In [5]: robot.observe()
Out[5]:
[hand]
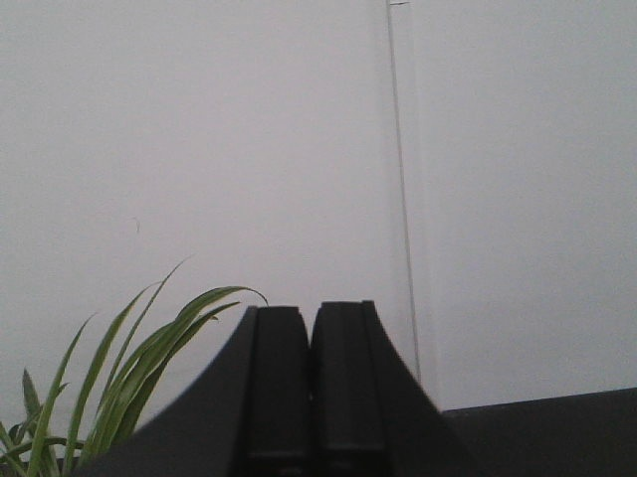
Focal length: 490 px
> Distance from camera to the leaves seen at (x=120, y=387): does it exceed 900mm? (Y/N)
N
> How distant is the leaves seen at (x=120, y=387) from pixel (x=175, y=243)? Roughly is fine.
~287mm
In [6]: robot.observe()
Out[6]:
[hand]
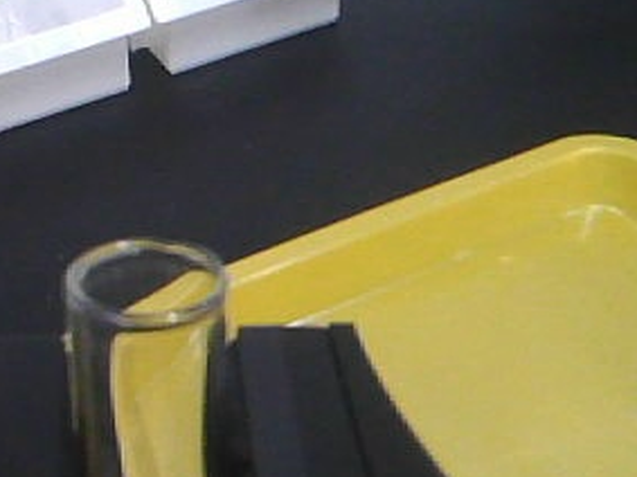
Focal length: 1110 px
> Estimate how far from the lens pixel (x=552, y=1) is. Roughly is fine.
~777mm
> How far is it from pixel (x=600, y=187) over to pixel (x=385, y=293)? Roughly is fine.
~128mm
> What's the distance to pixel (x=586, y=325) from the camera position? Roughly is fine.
~542mm
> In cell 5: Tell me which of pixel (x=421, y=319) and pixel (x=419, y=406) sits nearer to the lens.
pixel (x=419, y=406)
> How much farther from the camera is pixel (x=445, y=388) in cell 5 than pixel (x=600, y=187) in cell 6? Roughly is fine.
139mm
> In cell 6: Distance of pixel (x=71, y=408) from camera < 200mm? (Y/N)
Y
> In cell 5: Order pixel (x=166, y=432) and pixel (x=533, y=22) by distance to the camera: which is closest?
pixel (x=166, y=432)
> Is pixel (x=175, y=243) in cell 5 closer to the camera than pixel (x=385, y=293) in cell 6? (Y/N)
N
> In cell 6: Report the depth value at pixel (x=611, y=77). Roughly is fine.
~701mm
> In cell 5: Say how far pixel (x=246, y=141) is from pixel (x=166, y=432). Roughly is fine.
~612mm
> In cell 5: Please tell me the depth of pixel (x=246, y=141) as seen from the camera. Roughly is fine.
~665mm
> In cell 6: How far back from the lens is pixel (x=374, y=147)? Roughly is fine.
~654mm
